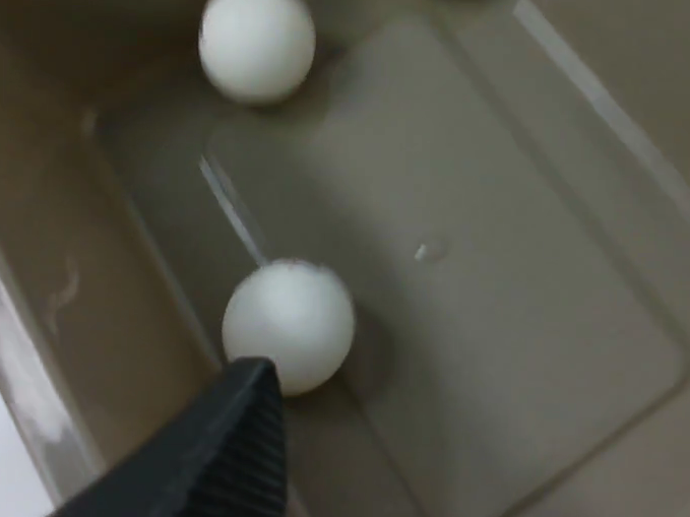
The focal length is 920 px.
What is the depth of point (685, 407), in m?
0.296
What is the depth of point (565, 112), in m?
0.338
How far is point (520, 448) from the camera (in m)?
0.293
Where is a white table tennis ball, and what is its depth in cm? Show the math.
Pixel: (290, 313)
Endpoints: (238, 287), (344, 356)
Span in pixels = √((344 - 238)² + (356 - 287)²) = 126 px
Actual span ≈ 3.9 cm
Distance = focal length × actual span / span in pixels = 920 × 3.9 / 126 = 28.5 cm
